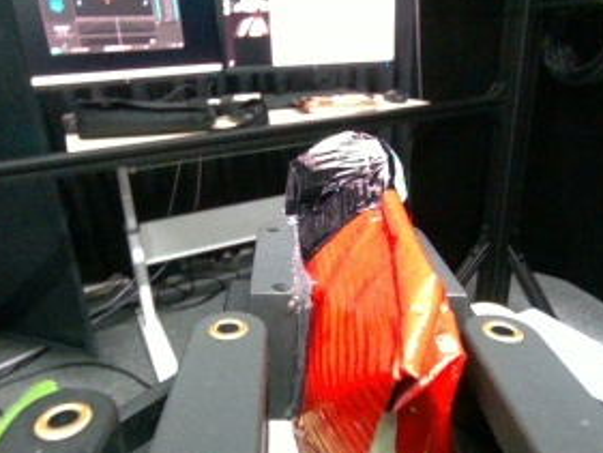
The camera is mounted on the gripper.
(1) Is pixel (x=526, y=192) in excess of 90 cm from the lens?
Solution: yes
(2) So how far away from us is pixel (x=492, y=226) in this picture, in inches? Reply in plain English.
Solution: Pixel (x=492, y=226) is at a depth of 57.5 in.
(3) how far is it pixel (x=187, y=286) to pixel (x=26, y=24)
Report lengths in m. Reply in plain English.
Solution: A straight line from pixel (x=187, y=286) to pixel (x=26, y=24) would be 1.088 m long.
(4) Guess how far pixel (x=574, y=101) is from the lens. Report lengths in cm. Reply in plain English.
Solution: In camera coordinates, pixel (x=574, y=101) has a depth of 125.8 cm.
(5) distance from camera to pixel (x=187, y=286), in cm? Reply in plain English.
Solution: Pixel (x=187, y=286) appears at a camera distance of 191.4 cm.
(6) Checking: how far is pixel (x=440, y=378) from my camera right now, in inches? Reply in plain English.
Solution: The z-distance from the camera to pixel (x=440, y=378) is 2.6 in.
